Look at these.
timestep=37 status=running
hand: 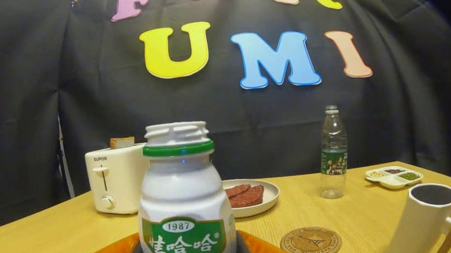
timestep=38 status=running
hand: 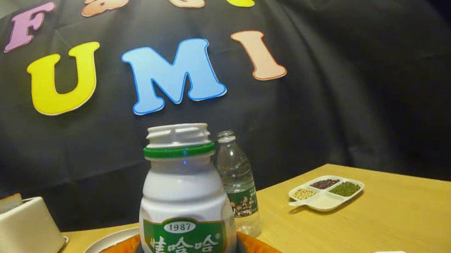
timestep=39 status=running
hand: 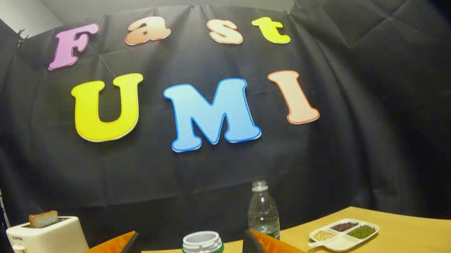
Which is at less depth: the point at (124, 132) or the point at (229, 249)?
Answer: The point at (229, 249)
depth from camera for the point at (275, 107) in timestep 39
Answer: 83 centimetres
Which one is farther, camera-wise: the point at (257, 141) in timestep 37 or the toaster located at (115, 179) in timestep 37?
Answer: The point at (257, 141) in timestep 37
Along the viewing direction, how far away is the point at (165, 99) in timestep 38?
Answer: 66 centimetres
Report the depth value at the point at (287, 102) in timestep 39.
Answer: 85 centimetres
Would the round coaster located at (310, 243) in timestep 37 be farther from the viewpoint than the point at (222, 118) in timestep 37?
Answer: No
